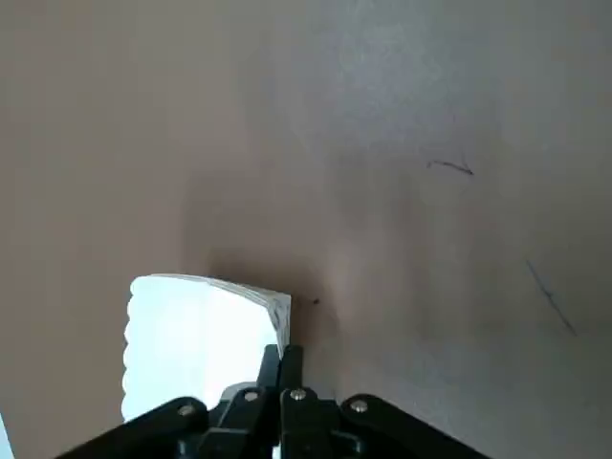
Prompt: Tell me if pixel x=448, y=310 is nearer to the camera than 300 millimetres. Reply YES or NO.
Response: YES.

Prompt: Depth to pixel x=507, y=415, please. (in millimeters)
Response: I'd say 184 millimetres.

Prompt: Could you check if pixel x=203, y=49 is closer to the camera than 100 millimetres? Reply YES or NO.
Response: NO.

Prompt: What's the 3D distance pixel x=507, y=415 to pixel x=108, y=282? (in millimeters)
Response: roughly 250 millimetres

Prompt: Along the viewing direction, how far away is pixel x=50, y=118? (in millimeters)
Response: Close to 238 millimetres.

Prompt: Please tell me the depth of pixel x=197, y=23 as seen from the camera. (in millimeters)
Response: 195 millimetres.

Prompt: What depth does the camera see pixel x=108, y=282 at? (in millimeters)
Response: I'd estimate 249 millimetres.

